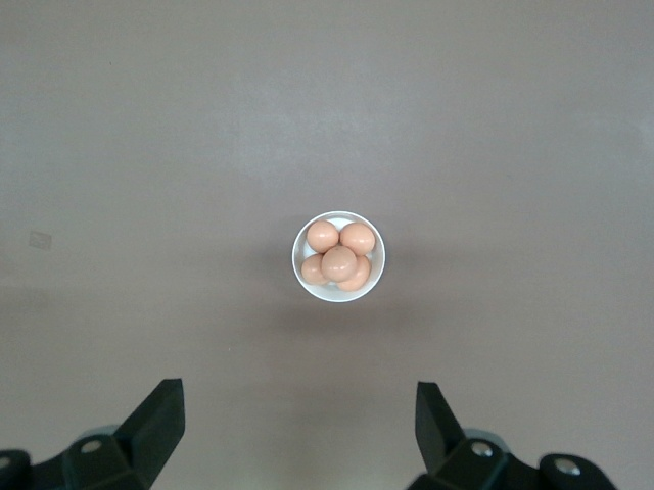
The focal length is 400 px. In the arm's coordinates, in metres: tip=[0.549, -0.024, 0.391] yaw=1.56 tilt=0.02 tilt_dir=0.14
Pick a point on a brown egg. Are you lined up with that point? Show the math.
Brown egg: pixel (339, 260)
Going straight down, the gripper lands at: (317, 256)
Error right in the image ~ 0.027 m
Error up in the image ~ -0.003 m
Image right, in the arm's axes = (cos(yaw), sin(yaw)) = (cos(1.56), sin(1.56)) = (0.011, 1.000)
Image up, in the arm's axes = (-sin(yaw), cos(yaw)) = (-1.000, 0.011)
Move = error right * image right + error up * image up = 0.027 * (0.011, 1.000) + (-0.003) * (-1.000, 0.011) = (0.003, 0.027) m
Goal = tip + move = (0.549, -0.024) + (0.003, 0.027) = (0.552, 0.003) m
Length of the move = sqrt(0.003**2 + 0.027**2) = 0.027 m
Lined up (within 0.02 m)? 0.027 >= 0.02, so no
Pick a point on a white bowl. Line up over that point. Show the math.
White bowl: pixel (330, 293)
Going straight down, the gripper lands at: (317, 256)
Error right in the image ~ 0.016 m
Error up in the image ~ -0.051 m
Image right, in the arm's axes = (cos(yaw), sin(yaw)) = (cos(1.56), sin(1.56)) = (0.011, 1.000)
Image up, in the arm's axes = (-sin(yaw), cos(yaw)) = (-1.000, 0.011)
Move = error right * image right + error up * image up = 0.016 * (0.011, 1.000) + (-0.051) * (-1.000, 0.011) = (0.051, 0.015) m
Goal = tip + move = (0.549, -0.024) + (0.051, 0.015) = (0.600, -0.009) m
Length of the move = sqrt(0.051**2 + 0.015**2) = 0.053 m
Already lined up (within 0.02 m)? 0.053 >= 0.02, so no
